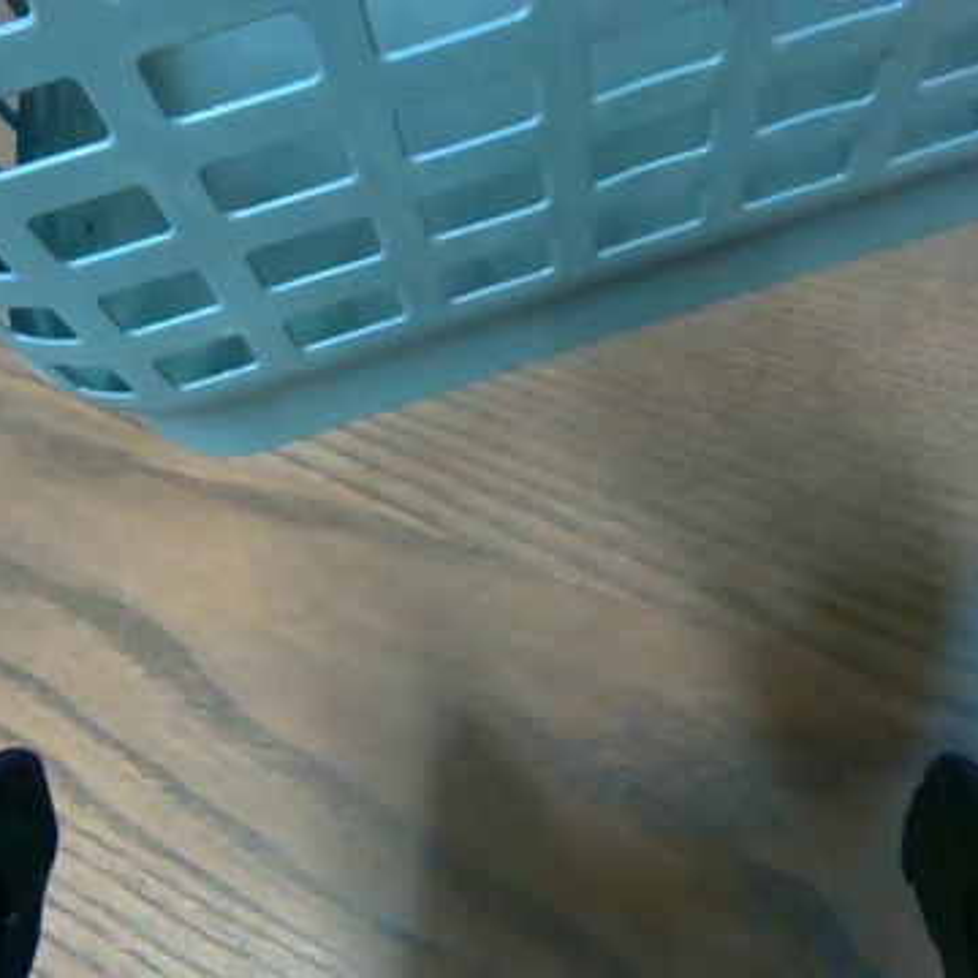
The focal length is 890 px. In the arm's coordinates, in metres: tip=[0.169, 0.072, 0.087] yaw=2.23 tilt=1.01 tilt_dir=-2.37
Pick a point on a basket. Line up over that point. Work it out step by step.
Basket: pixel (283, 207)
Where the gripper would land: (546, 909)
Offset right in the picture ≈ -0.037 m
Offset up in the picture ≈ 0.108 m
Picture right, in the arm's axes = (cos(yaw), sin(yaw)) = (cos(2.23), sin(2.23)) = (-0.612, 0.790)
Picture up, in the arm's axes = (-sin(yaw), cos(yaw)) = (-0.790, -0.612)
Move = offset right * picture right + offset up * picture up = -0.037 * (-0.612, 0.790) + 0.108 * (-0.790, -0.612) = (-0.063, -0.095) m
Target = tip + move = (0.169, 0.072) + (-0.063, -0.095) = (0.106, -0.023) m
Length of the move = sqrt((-0.063)^2 + (-0.095)^2) = 0.114 m
Lined up before the move (within 0.02 m)? 0.114 >= 0.02, so no
